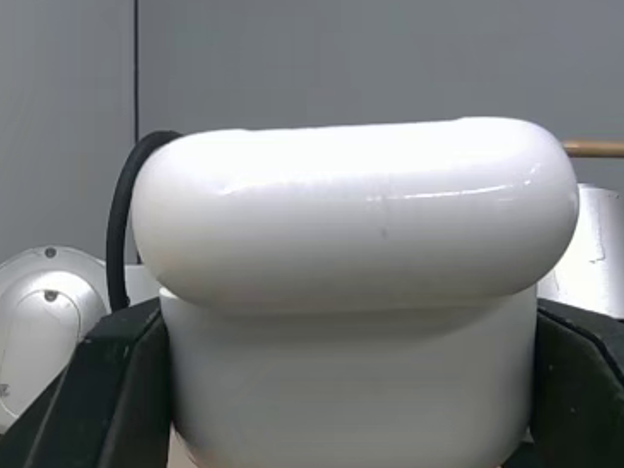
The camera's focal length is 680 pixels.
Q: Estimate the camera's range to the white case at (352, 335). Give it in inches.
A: 3.3 inches
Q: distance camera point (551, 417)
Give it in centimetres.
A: 8.7 centimetres
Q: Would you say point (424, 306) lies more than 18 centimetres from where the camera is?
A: nope
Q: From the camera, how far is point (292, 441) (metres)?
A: 0.088 metres
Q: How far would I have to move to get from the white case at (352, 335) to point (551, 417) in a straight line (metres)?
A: 0.028 metres
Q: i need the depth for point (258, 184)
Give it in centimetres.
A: 7.3 centimetres
